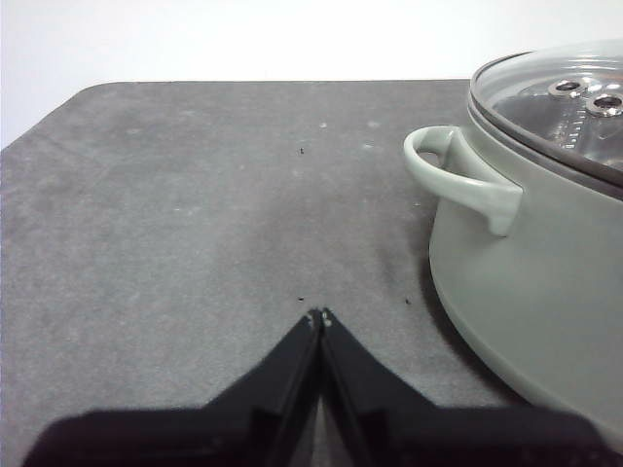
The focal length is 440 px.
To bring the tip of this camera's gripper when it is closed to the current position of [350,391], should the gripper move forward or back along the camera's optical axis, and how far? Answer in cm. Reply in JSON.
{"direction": "back", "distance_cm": 4.8}

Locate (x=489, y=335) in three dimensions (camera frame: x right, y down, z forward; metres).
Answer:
(0.087, 0.051, 0.226)

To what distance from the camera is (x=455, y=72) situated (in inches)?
29.64

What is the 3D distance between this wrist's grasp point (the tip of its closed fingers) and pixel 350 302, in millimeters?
174

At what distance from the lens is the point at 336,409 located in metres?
0.096

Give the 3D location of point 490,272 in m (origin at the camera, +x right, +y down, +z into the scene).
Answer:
(0.083, 0.019, 0.214)

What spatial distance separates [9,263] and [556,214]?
36.8 centimetres

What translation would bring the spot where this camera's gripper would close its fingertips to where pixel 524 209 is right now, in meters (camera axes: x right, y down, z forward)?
(0.087, -0.037, 0.054)

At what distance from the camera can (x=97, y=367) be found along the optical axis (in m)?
0.260

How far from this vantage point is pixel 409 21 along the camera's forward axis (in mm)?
701

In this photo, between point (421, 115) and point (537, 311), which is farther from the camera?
point (421, 115)

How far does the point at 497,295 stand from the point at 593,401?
0.187ft

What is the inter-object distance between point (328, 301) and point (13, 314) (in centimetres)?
21.0

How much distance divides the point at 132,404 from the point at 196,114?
1.485ft

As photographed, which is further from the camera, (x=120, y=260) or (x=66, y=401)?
(x=120, y=260)

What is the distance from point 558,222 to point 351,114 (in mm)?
467

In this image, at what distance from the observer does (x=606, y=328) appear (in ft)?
0.562

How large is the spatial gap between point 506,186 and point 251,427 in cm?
16.6

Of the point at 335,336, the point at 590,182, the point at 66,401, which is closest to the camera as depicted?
the point at 335,336

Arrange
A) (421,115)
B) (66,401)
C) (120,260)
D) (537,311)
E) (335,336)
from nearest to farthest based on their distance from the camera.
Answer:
(335,336) → (537,311) → (66,401) → (120,260) → (421,115)

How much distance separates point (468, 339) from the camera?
9.69 inches

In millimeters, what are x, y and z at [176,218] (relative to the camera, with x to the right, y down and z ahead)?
(-125, -14, 389)

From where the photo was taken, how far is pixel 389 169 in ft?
1.543

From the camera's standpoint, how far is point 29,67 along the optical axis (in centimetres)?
70.2

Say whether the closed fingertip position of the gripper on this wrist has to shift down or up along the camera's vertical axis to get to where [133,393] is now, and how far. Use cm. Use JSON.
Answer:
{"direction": "down", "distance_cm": 6.1}

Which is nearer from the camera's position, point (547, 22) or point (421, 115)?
point (421, 115)

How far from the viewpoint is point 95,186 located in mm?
437
